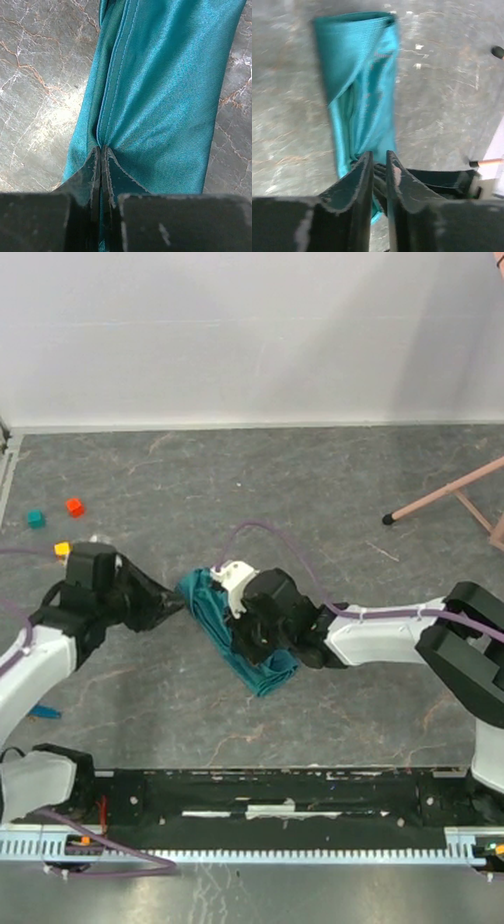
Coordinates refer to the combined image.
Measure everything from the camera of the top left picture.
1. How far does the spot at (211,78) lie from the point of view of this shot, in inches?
5.7
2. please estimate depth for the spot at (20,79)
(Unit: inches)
6.3
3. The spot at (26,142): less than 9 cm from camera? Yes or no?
no
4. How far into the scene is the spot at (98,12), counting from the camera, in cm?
15.1
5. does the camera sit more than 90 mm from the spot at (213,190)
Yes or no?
yes
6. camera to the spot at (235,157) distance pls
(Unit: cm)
14.8
